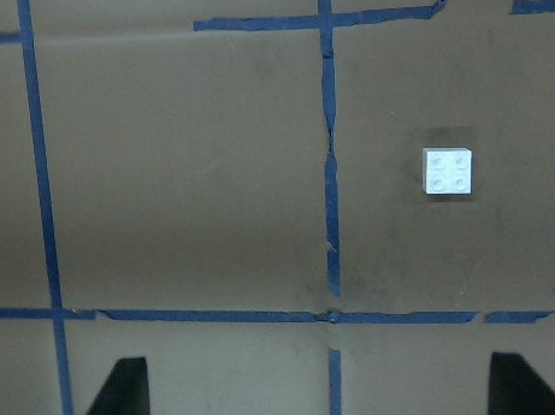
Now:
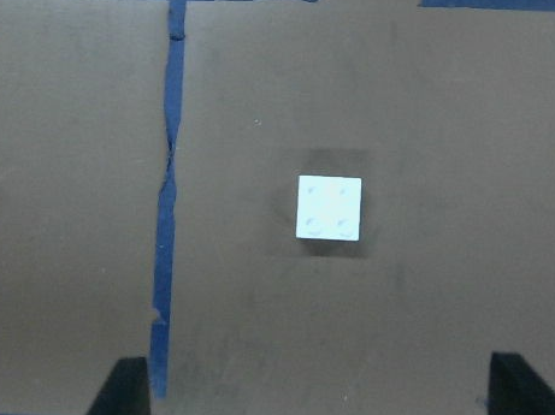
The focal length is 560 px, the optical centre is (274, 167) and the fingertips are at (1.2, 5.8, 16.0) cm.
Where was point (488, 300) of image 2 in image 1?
out of view
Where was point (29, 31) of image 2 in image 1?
[221, 60]
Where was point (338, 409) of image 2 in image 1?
[457, 299]
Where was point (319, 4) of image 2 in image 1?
[432, 20]
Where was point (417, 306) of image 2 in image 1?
[511, 231]
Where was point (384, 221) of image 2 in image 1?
[486, 176]
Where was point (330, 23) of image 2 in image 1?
[441, 34]
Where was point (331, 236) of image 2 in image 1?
[451, 191]
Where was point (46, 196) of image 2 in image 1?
[247, 174]
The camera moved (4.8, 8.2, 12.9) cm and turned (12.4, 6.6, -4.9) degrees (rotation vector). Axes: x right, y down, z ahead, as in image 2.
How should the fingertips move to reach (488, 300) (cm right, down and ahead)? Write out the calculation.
Match in image 1: out of view, so can't triangulate
Depth ≈ 30.0 cm
Right of the camera = (x − centre x) × depth ÷ focal length = (488 − 274) × 30.0 ÷ 560 = 11.5 cm
Down from the camera = (y − centre y) × depth ÷ focal length = (300 − 167) × 30.0 ÷ 560 = 7.1 cm
Offset = (right, down, depth) − fingertips = (11.5, 7.1, 30.0) − (1.2, 5.8, 16.0) = (10.3, 1.3, 14.0) cm
Between the fingers? no
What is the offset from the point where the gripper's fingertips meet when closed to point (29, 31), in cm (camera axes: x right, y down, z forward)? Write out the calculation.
Match in image 1: (221, 60)
Lens distortion: small
Without the rotation = (221, 60) rotated by (-12.4, -6.6, 4.9) degrees = (161, 175)
Disparity in y = 175 − 31 = 144 px
Pixels from centre = 175 − 167 = 8 px
Depth = (focal length × move down − pixels from centre × move ahead) ÷ disparity = (560 × 8.2 − 8 × 12.9) ÷ 144 = (4592 − 103.2) ÷ 144 = 4488.8 ÷ 144 = 31.2 cm
Right of the camera = (x − centre x) × depth ÷ focal length = (29 − 274) × 31.2 ÷ 560 = -13.7 cm
Down from the camera = (y − centre y) × depth ÷ focal length = (31 − 167) × 31.2 ÷ 560 = -7.6 cm
Offset = (right, down, depth) − fingertips = (-13.7, -7.6, 31.2) − (1.2, 5.8, 16.0) = (-14.9, -13.4, 15.2) cm
Between the fingers? no
